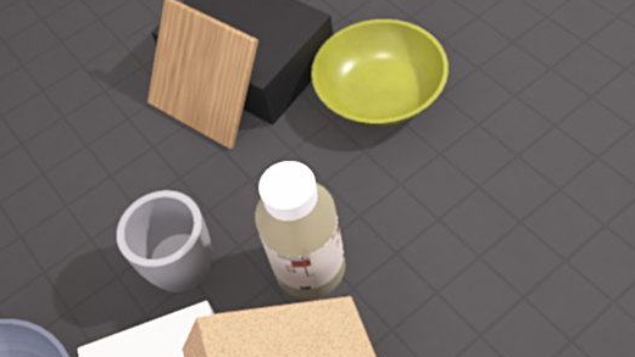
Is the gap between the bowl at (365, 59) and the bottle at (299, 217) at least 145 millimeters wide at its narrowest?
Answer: nope
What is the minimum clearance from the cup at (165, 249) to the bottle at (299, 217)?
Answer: roughly 37 millimeters
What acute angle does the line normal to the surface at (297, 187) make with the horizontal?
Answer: roughly 90 deg
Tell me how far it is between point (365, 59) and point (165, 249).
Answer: roughly 209 millimeters
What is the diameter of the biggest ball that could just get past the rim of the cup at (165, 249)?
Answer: roughly 44 millimeters
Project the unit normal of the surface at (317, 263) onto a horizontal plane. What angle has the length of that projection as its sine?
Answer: roughly 90 deg
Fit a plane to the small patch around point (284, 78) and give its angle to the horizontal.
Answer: roughly 90 deg
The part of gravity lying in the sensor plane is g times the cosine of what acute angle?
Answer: roughly 56 deg
